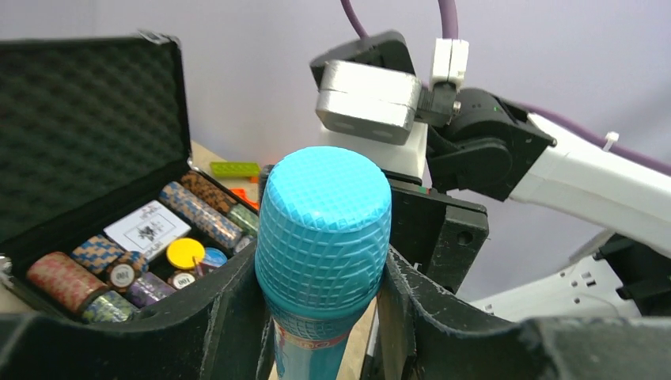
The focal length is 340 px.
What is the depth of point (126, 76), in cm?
44.5
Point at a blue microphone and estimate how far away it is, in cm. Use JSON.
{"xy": [324, 221], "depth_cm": 8.6}
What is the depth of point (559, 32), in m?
0.480
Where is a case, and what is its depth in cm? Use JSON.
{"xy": [96, 140], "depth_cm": 43.4}
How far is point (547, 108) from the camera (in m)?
0.529
